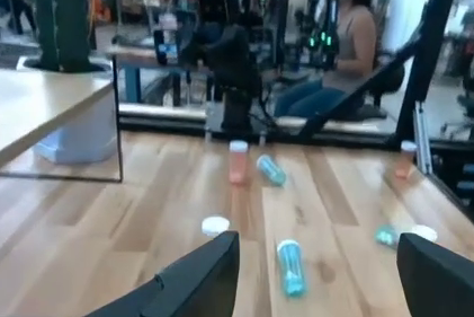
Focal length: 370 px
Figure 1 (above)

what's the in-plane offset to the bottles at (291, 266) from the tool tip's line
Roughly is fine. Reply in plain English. The move is 1 centimetre left and 16 centimetres down.
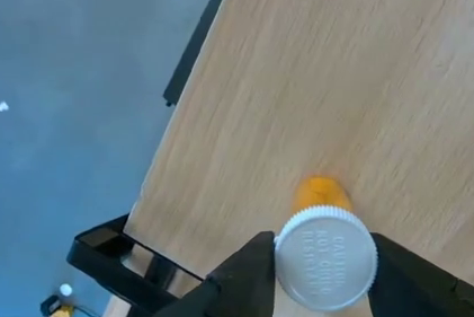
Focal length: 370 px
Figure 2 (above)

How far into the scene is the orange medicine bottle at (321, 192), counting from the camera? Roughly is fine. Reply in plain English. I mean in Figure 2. Maybe 14 centimetres.
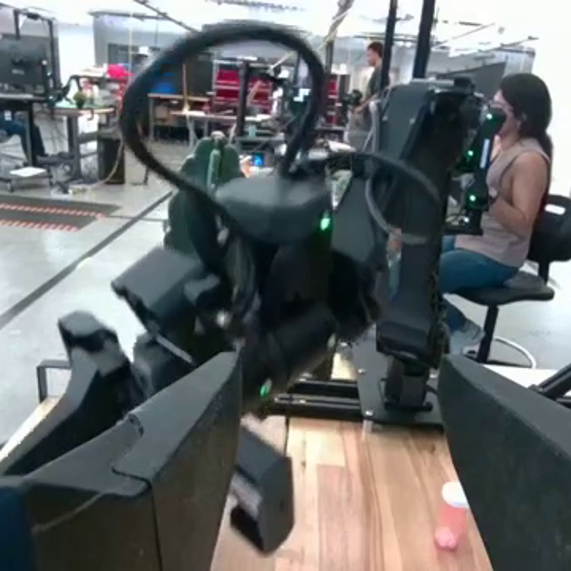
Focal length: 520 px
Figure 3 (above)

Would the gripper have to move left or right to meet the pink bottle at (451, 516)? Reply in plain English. Easy: right.
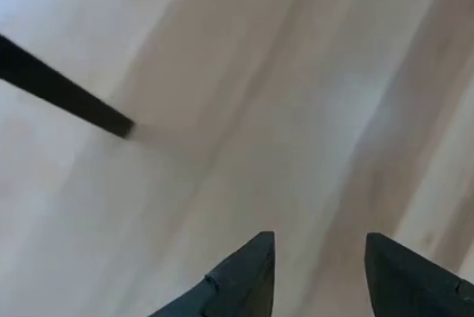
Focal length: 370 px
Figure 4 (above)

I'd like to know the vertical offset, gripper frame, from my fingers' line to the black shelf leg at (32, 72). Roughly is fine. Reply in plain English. I'd say 5 centimetres up.
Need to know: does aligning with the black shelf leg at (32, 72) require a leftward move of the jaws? Yes.
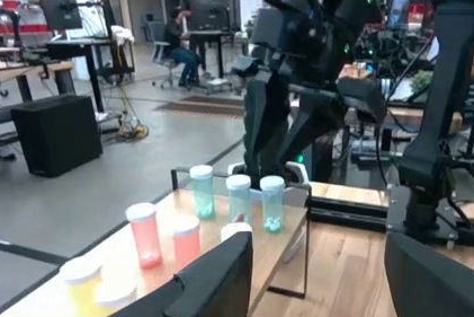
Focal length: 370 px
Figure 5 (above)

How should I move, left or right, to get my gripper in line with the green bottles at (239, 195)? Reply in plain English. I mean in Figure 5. Left, as far as I can tell.
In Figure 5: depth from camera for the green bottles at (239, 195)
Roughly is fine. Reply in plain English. About 41 centimetres from the camera.
